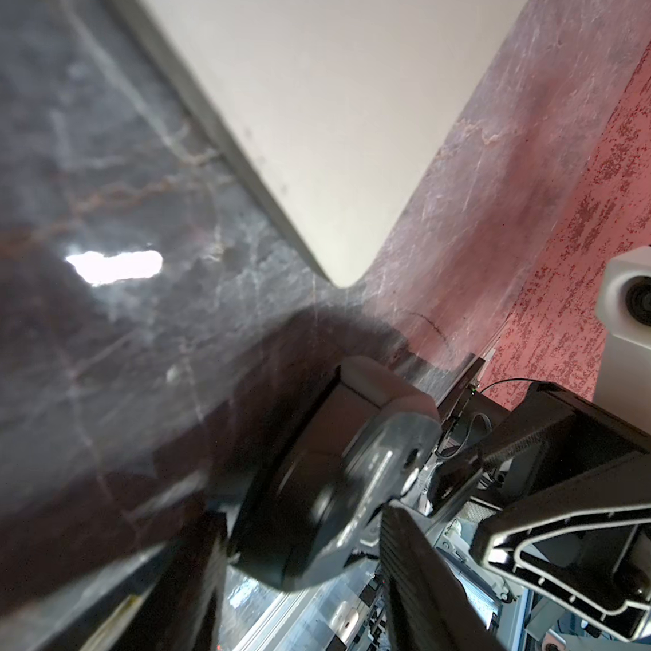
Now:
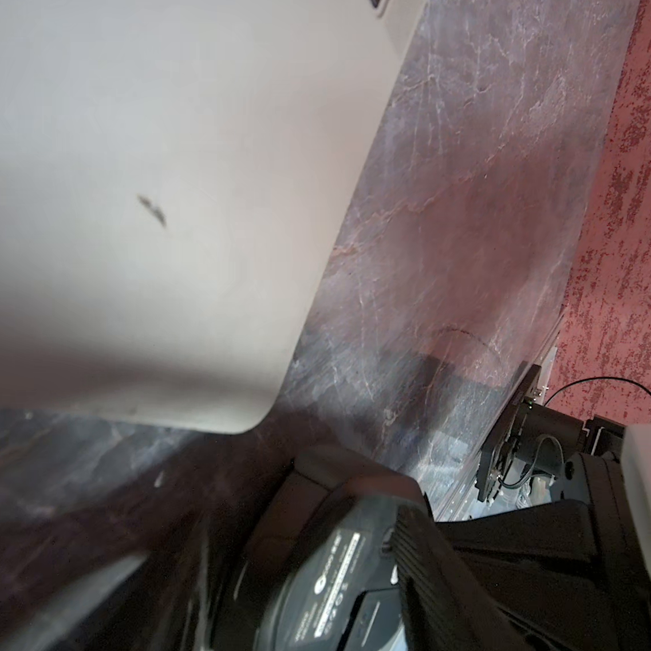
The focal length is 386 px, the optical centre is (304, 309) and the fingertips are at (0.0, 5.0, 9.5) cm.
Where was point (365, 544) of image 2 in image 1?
[393, 460]
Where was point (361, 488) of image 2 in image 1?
[404, 406]
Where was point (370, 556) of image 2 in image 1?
[393, 473]
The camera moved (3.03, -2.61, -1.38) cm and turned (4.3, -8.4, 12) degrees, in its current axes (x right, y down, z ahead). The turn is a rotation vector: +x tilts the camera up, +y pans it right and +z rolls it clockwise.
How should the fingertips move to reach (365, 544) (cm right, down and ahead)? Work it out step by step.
In image 1: (393, 460)
Lens distortion: small
Corrected for the turn = (393, 460) rotated by (-4.3, 8.4, -12) degrees = (495, 473)
Parallax in x = 495 − 365 = 130 px
Pixels from centre = 495 − 304 = 191 px
Depth = (focal length × move right − pixels from centre × move ahead) ÷ parallax = (386 × 3.03 − 191 × (-1.38)) ÷ 130 = (1169.58 − (-263.58)) ÷ 130 = 1433.16 ÷ 130 = 11.0 cm
Right of the camera ≈ 1.7 cm
Down from the camera ≈ 6.3 cm
Offset = (right, down, depth) − fingertips = (1.7, 6.3, 11.0) − (0.0, 5.0, 9.5) = (1.7, 1.3, 1.5) cm
Would the fingertips close on that exact spot? maybe
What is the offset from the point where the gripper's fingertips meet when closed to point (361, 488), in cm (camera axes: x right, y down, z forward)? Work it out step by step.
In image 1: (404, 406)
Lens distortion: small
Corrected for the turn = (404, 406) rotated by (-4.3, 8.4, -12) degrees = (493, 413)
Parallax in x = 493 − 361 = 132 px
Pixels from centre = 493 − 304 = 189 px
Depth = (focal length × move right − pixels from centre × move ahead) ÷ parallax = (386 × 3.03 − 189 × (-1.38)) ÷ 132 = (1169.58 − (-260.82)) ÷ 132 = 1430.4 ÷ 132 = 10.8 cm
Right of the camera ≈ 1.6 cm
Down from the camera ≈ 4.7 cm
Offset = (right, down, depth) − fingertips = (1.6, 4.7, 10.8) − (0.0, 5.0, 9.5) = (1.6, -0.3, 1.3) cm
Would the fingertips close on that exact spot? maybe
